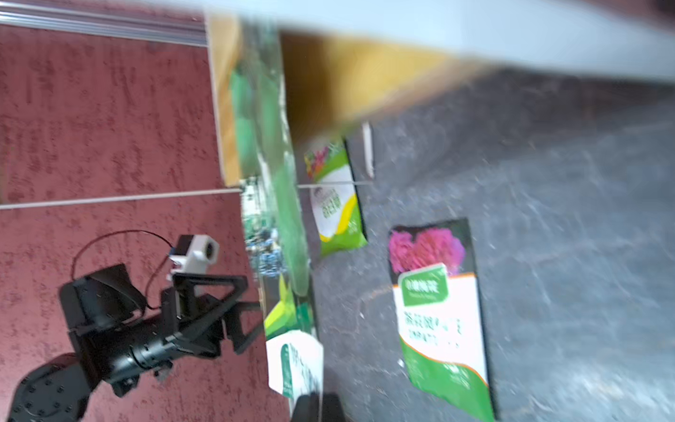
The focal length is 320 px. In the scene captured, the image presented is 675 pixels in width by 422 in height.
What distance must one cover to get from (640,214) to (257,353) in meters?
0.72

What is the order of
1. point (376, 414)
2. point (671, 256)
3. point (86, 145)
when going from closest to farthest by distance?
1. point (671, 256)
2. point (376, 414)
3. point (86, 145)

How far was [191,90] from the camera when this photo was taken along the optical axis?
0.73 m

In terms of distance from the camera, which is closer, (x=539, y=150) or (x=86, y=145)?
(x=539, y=150)

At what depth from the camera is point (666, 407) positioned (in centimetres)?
16.3

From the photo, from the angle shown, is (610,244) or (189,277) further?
(189,277)

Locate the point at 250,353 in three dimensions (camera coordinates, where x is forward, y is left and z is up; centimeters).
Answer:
(71.6, 20.5, -31.1)

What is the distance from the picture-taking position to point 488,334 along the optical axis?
247 mm

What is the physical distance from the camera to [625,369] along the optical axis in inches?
6.92

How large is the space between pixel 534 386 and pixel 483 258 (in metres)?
0.09

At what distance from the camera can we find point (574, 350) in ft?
0.64

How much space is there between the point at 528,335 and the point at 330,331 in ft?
1.08

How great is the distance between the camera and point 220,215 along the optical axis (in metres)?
0.72

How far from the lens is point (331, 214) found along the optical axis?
44.4cm

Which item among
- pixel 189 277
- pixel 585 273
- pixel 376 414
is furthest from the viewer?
pixel 376 414

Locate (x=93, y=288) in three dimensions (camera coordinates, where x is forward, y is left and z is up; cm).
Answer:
(34.6, 28.3, -8.3)

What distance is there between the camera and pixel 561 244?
0.20m

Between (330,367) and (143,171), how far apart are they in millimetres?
534

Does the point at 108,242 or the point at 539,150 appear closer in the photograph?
the point at 539,150

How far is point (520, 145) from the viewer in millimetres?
219

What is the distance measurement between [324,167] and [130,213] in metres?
0.46

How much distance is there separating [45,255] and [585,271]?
0.79 meters

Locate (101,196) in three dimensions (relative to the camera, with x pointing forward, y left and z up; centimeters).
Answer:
(62.1, 48.0, 2.8)
